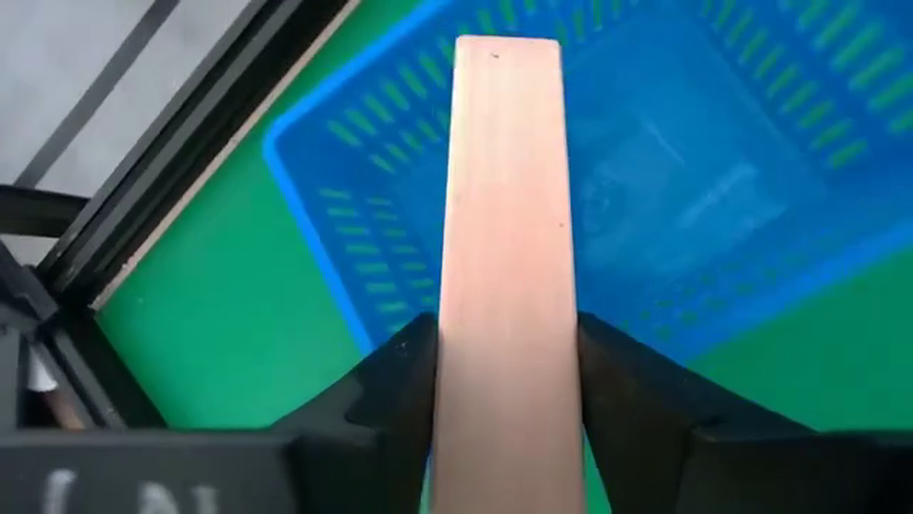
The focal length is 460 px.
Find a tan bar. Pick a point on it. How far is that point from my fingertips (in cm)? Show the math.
Where the fingertips would meet: at (503, 343), depth ≈ 11.0 cm
Tan bar: at (507, 256), depth ≈ 9.5 cm
Ahead = object depth - fingertip depth = 9.5 - 11.0 = -1.5 cm
Right of the fingertips ≈ -0.1 cm
Down from the fingertips ≈ -2.0 cm
Distance = √(ahead² + right² + down²) = √((-1.5)² + (-0.1)² + (-2.0)²) = 2.5 cm
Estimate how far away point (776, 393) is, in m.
0.149
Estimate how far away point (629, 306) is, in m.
0.161
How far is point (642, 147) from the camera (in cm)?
16.2
